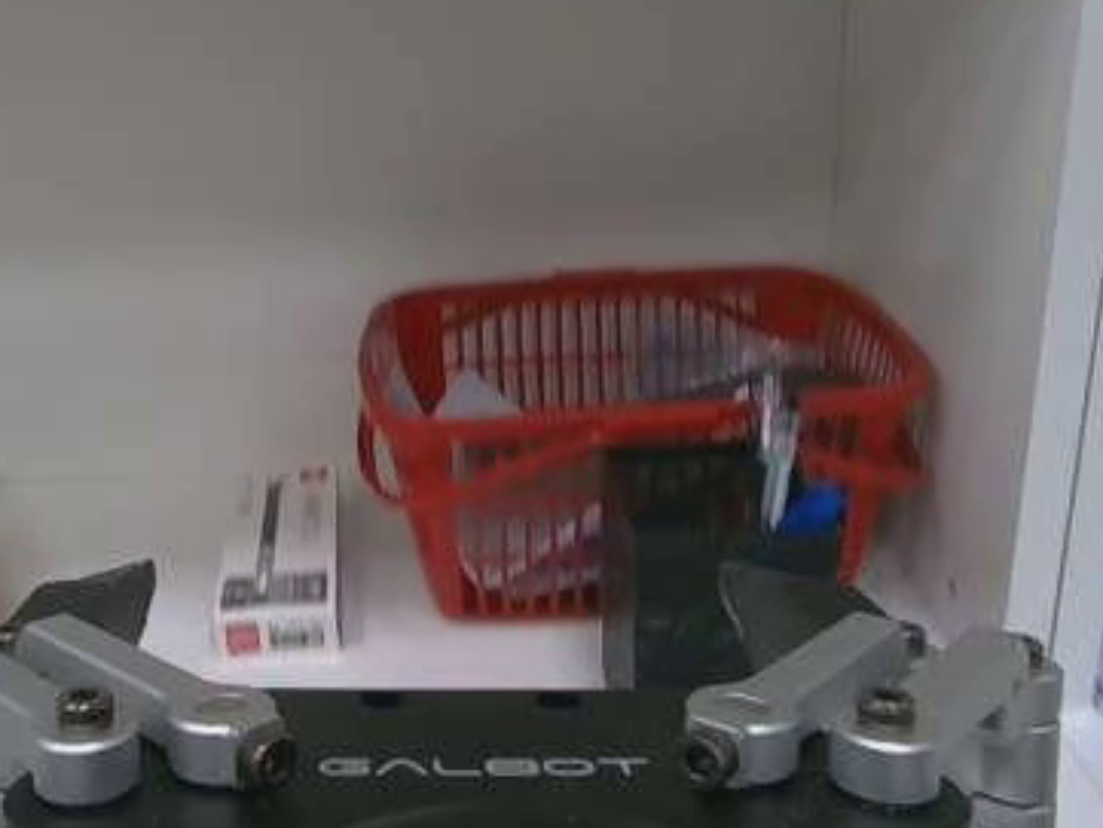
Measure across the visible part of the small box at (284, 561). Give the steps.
Real size ≈ 5.7 cm
Edges: (220, 563), (336, 561)
Size in the image = √((336 − 220)² + (563 − 561)²) = 116 px
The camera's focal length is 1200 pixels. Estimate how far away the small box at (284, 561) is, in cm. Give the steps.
Distance = focal length × real size / size in the image = 1200 × 5.7 / 116 = 59.0 cm
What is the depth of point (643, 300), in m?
0.662
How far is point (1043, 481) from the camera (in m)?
0.440
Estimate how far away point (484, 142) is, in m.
0.648
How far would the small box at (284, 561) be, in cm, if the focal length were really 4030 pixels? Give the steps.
Distance = focal length × real size / size in the image = 4030 × 5.7 / 116 = 198.0 cm
